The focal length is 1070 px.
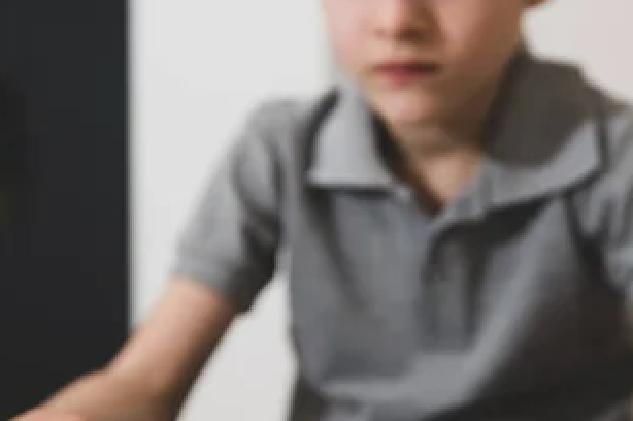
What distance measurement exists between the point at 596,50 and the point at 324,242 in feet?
2.09

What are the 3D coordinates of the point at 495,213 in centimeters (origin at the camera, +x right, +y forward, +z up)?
(15, 91, 0)

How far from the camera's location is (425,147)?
3.06 feet

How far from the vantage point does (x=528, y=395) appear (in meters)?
0.92

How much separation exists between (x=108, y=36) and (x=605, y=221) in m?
1.34

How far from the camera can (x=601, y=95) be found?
94 centimetres

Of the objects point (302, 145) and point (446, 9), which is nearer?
point (446, 9)

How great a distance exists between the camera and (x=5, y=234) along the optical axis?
6.85 ft

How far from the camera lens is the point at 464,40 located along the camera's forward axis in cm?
78

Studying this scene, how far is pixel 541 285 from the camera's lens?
89cm

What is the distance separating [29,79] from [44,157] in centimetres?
15

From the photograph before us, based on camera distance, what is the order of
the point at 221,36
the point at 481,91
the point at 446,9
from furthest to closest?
the point at 221,36
the point at 481,91
the point at 446,9

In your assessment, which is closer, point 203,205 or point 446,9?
point 446,9

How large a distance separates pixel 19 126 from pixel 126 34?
280 millimetres

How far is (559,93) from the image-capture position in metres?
0.92

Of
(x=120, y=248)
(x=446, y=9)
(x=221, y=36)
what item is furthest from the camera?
(x=120, y=248)

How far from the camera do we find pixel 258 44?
1.65m

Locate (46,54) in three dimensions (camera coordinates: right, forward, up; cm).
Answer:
(-51, 205, 29)

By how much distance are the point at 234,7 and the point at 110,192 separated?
528 millimetres

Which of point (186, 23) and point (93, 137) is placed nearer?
point (186, 23)

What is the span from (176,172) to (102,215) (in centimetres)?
38

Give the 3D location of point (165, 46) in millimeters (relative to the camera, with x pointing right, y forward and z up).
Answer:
(-235, 1700, 258)

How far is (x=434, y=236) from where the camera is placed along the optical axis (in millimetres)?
899
